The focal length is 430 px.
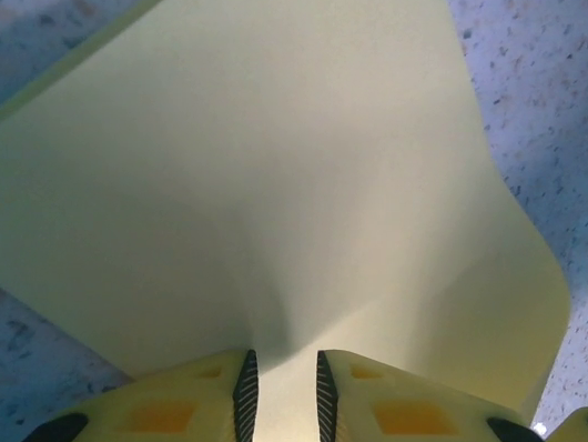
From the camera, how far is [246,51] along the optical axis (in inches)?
2.88

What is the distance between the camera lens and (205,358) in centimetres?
8.4

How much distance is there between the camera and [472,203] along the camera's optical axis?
0.392 ft

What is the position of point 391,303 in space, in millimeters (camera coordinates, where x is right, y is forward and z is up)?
(25, 113, -21)

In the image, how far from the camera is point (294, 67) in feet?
0.258

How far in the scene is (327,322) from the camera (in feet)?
0.336

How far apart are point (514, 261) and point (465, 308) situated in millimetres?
24

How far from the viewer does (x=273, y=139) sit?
0.081 m

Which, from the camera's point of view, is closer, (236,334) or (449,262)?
(236,334)

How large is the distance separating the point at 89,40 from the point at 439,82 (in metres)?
0.074

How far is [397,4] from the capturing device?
8.7cm

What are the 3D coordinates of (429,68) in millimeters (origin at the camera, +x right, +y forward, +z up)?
(30, 96, 34)

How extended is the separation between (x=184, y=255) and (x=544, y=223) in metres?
0.123

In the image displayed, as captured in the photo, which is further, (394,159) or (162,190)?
(394,159)

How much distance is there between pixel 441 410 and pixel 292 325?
38 millimetres

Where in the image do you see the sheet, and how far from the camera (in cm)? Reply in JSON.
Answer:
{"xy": [280, 168], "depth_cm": 8.3}

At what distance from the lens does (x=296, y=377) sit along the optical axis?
0.336ft
